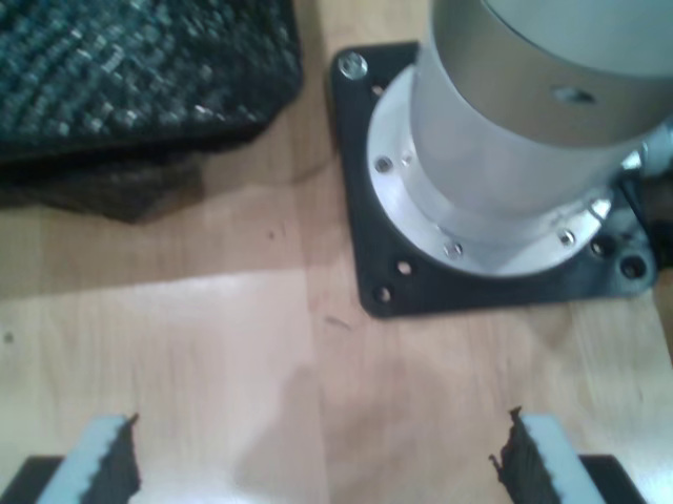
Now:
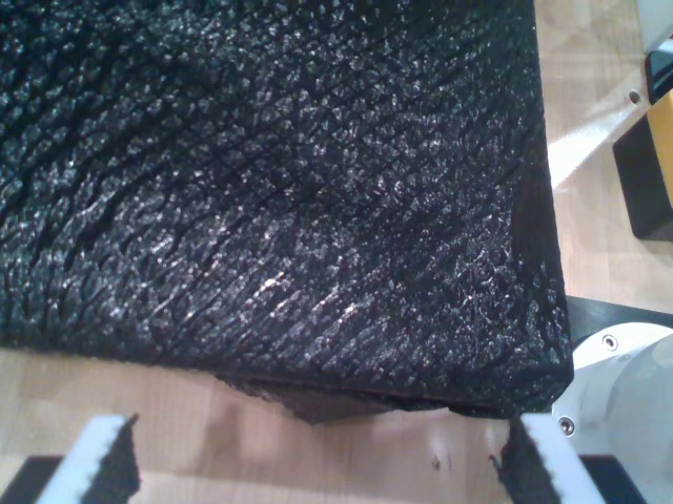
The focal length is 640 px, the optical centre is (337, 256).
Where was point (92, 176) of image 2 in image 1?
out of view
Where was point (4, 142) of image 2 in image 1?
out of view
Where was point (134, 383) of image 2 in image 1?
out of view
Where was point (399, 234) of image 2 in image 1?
out of view
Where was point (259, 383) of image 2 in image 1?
[28, 182]
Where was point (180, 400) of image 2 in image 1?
[11, 235]
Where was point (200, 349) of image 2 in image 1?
out of view
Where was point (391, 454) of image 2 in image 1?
[224, 235]
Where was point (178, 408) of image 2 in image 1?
[11, 243]
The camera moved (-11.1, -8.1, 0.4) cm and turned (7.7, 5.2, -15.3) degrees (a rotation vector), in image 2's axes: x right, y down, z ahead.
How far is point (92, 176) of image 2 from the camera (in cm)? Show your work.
Match in image 1: out of view, so can't triangulate
Estimated depth ≈ 23.0 cm
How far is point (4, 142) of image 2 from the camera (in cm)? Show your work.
Match in image 1: out of view, so can't triangulate
Estimated depth ≈ 23.0 cm
